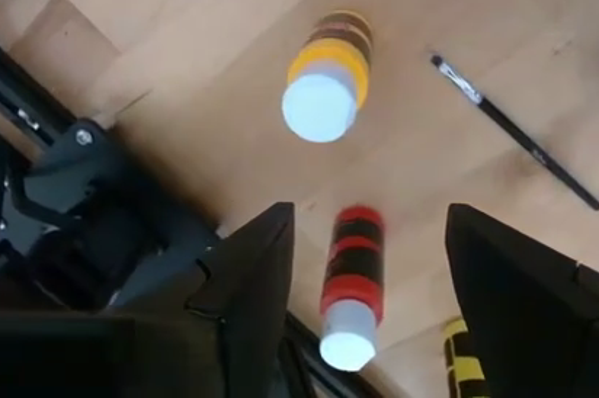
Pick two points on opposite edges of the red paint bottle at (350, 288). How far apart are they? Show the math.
Real size ≈ 3.3 cm
Edges: (323, 288), (384, 288)
Size in the image = 384 - 323 = 61 px
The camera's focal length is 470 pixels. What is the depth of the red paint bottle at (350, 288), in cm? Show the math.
Depth = focal length · real size / size in the image = 470 · 3.3 / 61 = 25.4 cm
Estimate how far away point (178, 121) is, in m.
0.293
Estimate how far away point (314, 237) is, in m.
0.321
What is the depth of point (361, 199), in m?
0.303
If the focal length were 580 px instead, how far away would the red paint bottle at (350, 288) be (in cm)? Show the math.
Depth = focal length · real size / size in the image = 580 · 3.3 / 61 = 31.4 cm
